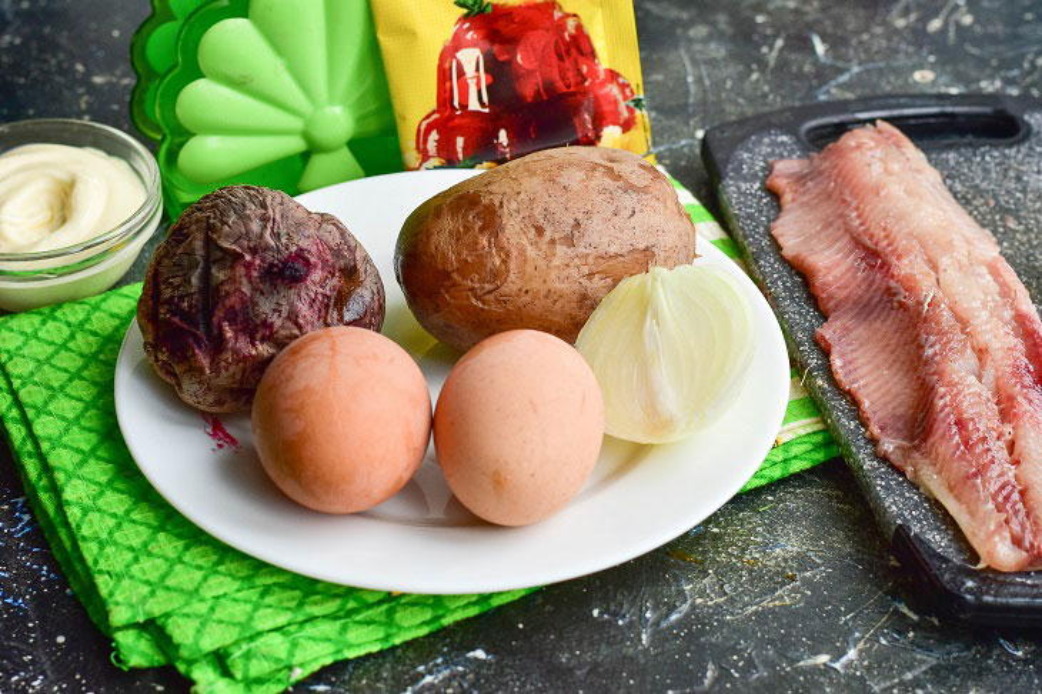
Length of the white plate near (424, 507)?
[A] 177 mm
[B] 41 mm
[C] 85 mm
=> [A]
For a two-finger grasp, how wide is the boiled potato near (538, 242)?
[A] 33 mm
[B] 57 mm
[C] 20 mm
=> [B]
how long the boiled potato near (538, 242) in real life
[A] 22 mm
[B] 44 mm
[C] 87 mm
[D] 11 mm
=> [C]
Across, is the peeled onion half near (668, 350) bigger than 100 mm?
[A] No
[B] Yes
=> [A]
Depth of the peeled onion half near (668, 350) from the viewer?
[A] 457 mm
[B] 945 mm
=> [A]
